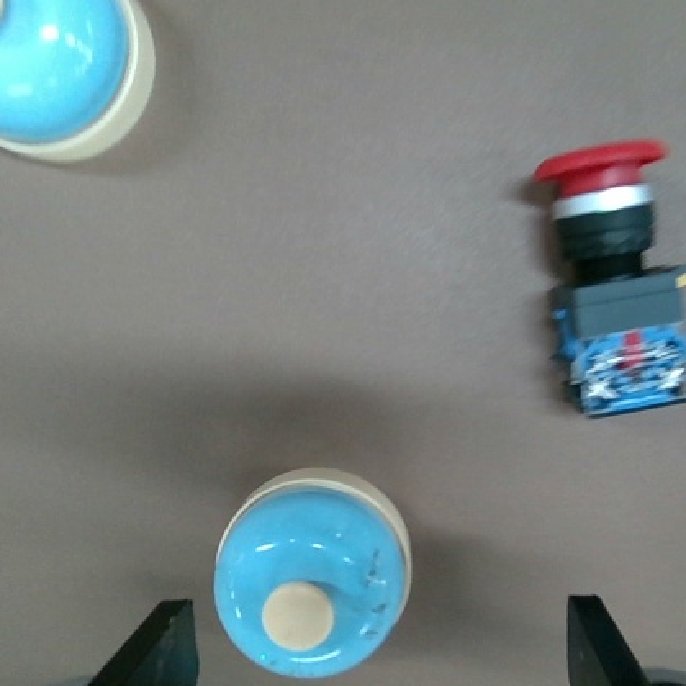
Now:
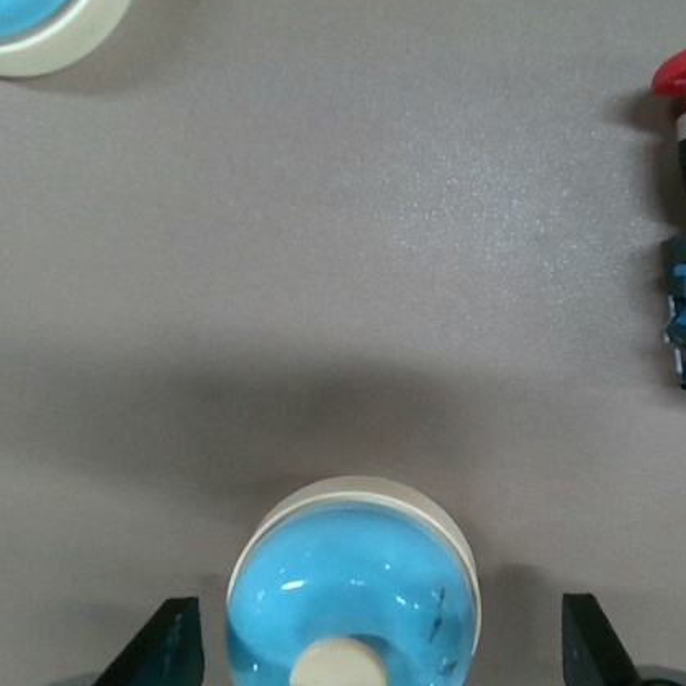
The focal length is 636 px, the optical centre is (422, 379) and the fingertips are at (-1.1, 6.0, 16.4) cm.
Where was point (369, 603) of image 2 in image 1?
[322, 560]
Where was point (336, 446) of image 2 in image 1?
[302, 444]
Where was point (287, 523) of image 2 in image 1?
[263, 502]
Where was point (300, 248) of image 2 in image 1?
[273, 292]
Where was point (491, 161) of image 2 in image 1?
[420, 228]
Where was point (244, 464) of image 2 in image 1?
[231, 457]
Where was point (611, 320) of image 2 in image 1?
[512, 348]
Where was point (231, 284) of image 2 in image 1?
[220, 319]
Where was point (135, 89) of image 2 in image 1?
[147, 172]
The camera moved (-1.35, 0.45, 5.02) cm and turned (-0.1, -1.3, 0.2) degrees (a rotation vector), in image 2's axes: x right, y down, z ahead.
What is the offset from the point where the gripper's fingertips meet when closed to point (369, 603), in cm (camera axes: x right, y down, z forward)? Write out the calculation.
Match in image 1: (322, 560)
Lens distortion: small
Corrected for the turn = (322, 560) rotated by (0.1, 1.3, -0.2) degrees = (337, 559)
Shift in y = 559 - 603 = -44 px
Pixels from centre = 559 - 379 = 180 px
Depth = (focal length * move down - pixels from centre * move ahead) / shift = (636 * 0.45 - 180 * 5.02) / (-44) = (286.2 - 903.6) / (-44) = -617.4 / (-44) = 14.0 cm
Right of the camera = (x - centre x) * depth / focal length = (369 - 422) * 14.0 / 636 = -1.2 cm
Down from the camera = (y - centre y) * depth / focal length = (603 - 379) * 14.0 / 636 = 4.9 cm
Offset = (right, down, depth) - fingertips = (-1.2, 4.9, 14.0) - (-1.1, 6.0, 16.4) = (-0.1, -1.1, -2.4) cm
Between the fingers? maybe
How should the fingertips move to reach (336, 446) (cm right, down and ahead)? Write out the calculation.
Match in image 1: (302, 444)
Lens distortion: small
Corrected for the turn = (302, 444) rotated by (0.1, 1.3, -0.2) degrees = (317, 443)
Shift in x = 317 - 336 = -19 px
Pixels from centre = 317 - 422 = -105 px
Depth = (focal length * move right - pixels from centre * move ahead) / shift = (636 * (-1.35) - (-105) * 5.02) / (-19) = (-858.6 - (-527.1)) / (-19) = -331.5 / (-19) = 17.4 cm
Right of the camera = (x - centre x) * depth / focal length = (336 - 422) * 17.4 / 636 = -2.4 cm
Down from the camera = (y - centre y) * depth / focal length = (446 - 379) * 17.4 / 636 = 1.8 cm
Offset = (right, down, depth) - fingertips = (-2.4, 1.8, 17.4) - (-1.1, 6.0, 16.4) = (-1.3, -4.2, 1.0) cm
Between the fingers? no
